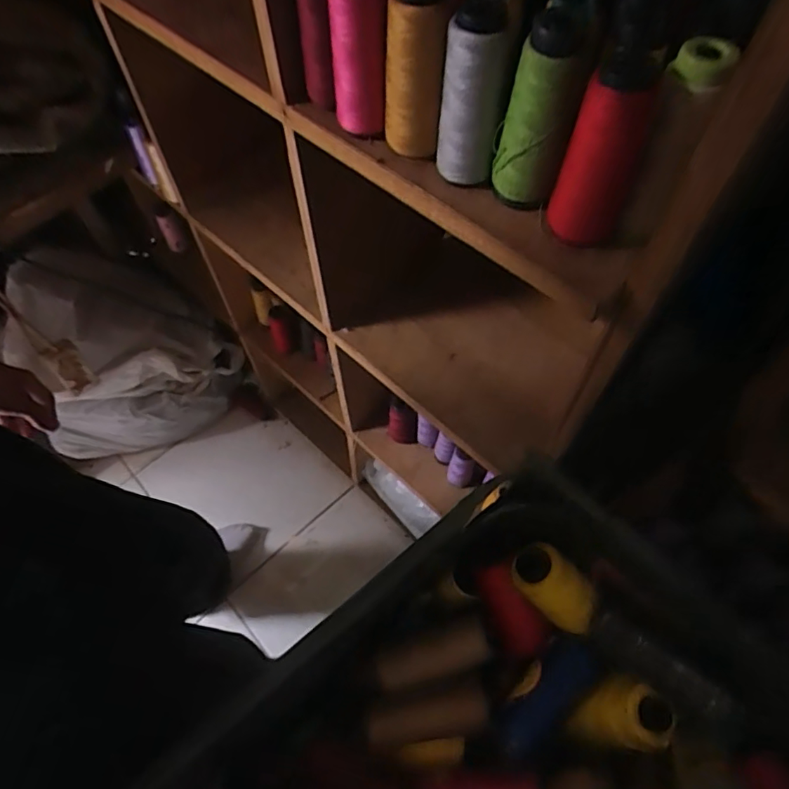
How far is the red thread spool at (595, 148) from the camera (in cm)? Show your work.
Endpoints: (633, 60), (572, 245)
Actual size ≈ 12.0 cm
Size in the image = √((633 - 572)² + (245 - 60)²) = 195 px
Focal length ≈ 540 px
Distance from the camera = focal length × actual size / size in the image = 540 × 12.0 / 195 = 33.2 cm
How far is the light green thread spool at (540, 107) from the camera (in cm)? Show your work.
Endpoints: (569, 8), (515, 207)
Actual size ≈ 13.1 cm
Size in the image = √((569 - 515)² + (207 - 8)²) = 206 px
Distance from the camera = focal length × actual size / size in the image = 540 × 13.1 / 206 = 34.3 cm
